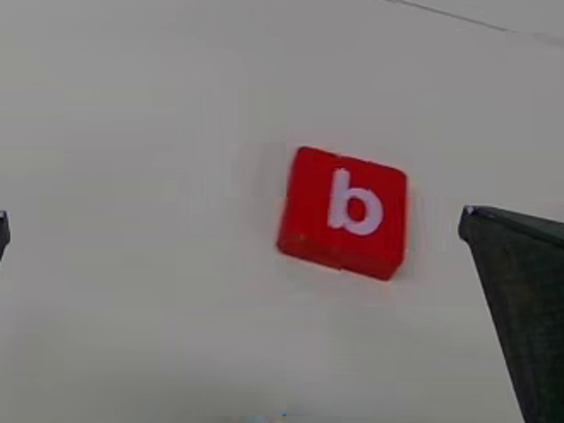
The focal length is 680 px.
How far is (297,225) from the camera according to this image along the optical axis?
0.551 ft

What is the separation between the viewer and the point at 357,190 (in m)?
0.179

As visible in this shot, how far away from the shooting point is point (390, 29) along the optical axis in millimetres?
235

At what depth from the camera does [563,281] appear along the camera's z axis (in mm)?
86

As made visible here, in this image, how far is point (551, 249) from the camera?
0.292 ft

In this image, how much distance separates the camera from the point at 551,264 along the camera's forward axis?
0.291 feet

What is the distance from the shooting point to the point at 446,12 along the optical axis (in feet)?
0.810

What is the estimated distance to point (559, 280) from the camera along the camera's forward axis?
8.6 cm

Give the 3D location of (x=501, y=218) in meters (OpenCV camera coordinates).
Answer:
(0.031, 0.001, 0.104)

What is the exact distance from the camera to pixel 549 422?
0.089 m

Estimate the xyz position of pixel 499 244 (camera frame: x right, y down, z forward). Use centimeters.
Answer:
(3.0, 0.4, 10.2)

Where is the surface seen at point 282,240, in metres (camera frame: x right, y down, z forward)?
(-0.001, 0.007, 0.171)
